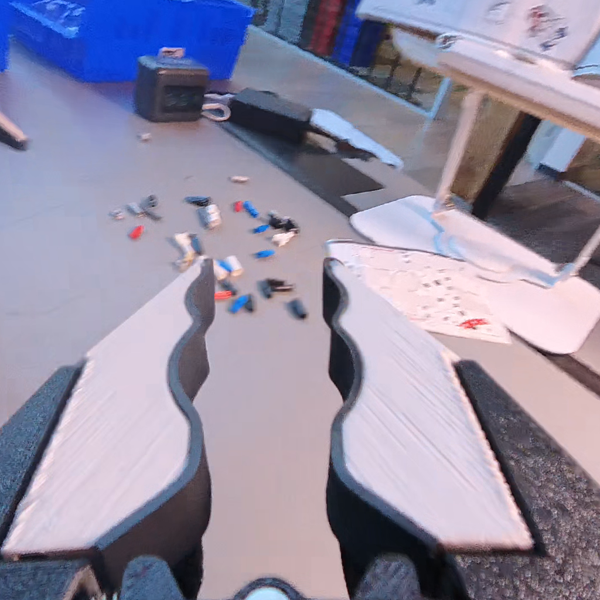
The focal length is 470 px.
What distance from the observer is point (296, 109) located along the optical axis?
0.631 metres

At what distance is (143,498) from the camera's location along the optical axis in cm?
6.6

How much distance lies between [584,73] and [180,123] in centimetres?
40.7

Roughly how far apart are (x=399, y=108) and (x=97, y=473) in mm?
4422

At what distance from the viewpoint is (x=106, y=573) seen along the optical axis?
2.40 inches

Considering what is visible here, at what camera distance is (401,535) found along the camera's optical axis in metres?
0.066

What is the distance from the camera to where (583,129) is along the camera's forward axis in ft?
1.155

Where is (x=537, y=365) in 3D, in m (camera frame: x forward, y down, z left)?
(0.363, 0.050, -0.174)

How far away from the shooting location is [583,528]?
67 mm

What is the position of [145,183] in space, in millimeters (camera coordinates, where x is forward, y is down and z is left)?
(421, -104, 143)

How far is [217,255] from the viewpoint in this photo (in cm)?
36.2

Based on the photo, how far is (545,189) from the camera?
331.9 centimetres

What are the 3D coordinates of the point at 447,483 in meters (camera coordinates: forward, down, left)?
(0.071, 0.028, -0.022)

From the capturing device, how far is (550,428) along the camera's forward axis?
0.311 m
